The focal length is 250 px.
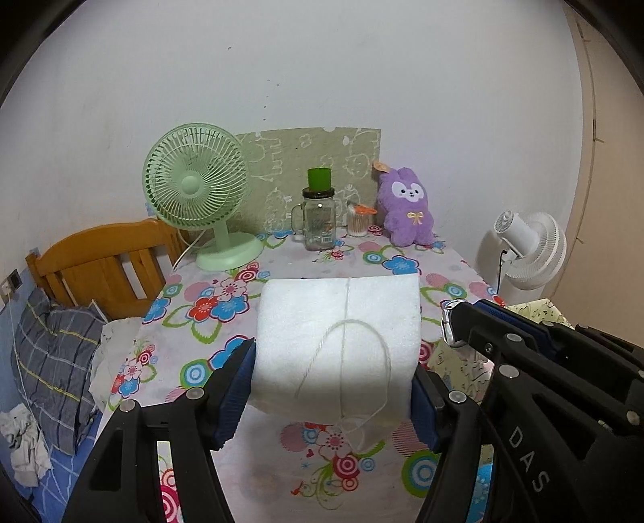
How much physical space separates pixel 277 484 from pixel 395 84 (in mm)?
814

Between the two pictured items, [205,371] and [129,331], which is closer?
[205,371]

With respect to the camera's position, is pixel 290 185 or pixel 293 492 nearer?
pixel 293 492

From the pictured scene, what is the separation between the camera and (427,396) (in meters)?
0.073

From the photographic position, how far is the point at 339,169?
1.994ft

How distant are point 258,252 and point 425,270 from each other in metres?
0.380

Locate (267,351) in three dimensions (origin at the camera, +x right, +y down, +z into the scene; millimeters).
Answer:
(-24, 30, 101)

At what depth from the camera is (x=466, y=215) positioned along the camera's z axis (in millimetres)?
725

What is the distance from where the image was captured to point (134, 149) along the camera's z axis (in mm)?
460

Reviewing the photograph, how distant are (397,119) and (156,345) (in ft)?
2.448

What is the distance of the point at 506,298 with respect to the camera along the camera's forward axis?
1011mm

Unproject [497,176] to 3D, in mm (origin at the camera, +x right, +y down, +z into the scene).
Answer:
(600, -362, 649)

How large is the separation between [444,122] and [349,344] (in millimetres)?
741

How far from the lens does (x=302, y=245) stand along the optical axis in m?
0.603

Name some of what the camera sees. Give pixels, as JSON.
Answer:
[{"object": "flowered counter", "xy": [290, 272]}]

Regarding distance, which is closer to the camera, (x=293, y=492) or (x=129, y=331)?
(x=293, y=492)

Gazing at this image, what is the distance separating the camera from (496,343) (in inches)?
3.13

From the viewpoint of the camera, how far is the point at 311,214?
20.73 inches
